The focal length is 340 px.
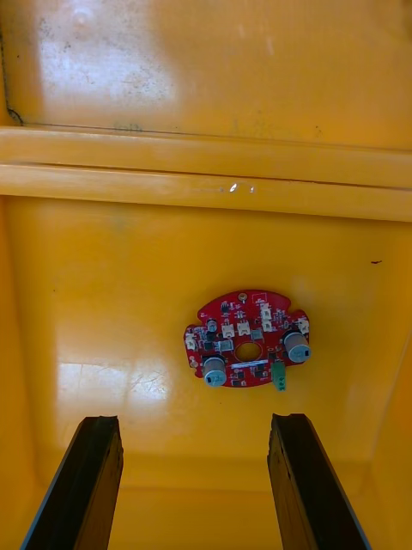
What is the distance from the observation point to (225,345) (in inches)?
9.84

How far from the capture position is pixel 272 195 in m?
0.162

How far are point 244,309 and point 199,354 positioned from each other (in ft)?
0.166

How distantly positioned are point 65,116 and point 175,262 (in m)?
0.117

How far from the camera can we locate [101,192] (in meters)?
0.162

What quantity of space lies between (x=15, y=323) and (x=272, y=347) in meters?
0.195

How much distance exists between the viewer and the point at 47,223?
231mm

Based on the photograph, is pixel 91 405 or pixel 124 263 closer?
pixel 124 263

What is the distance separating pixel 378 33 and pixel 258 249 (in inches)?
5.75

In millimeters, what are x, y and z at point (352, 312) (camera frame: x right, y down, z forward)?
(117, 35, 254)

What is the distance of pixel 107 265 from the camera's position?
0.241 m

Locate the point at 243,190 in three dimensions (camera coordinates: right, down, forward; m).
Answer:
(0.022, -0.036, 0.161)

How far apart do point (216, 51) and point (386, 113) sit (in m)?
0.113

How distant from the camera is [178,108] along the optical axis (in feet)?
0.686

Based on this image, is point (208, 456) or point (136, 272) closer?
point (136, 272)

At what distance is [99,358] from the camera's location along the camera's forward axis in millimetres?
266

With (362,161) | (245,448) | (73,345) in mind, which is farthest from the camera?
(245,448)

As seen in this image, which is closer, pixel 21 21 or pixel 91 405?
pixel 21 21

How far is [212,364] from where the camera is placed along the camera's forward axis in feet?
0.820

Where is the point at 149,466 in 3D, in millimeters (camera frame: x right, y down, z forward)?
(-44, 181, 304)

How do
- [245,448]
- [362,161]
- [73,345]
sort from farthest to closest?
[245,448], [73,345], [362,161]

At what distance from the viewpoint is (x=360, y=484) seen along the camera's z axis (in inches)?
12.24

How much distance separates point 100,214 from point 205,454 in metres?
0.227
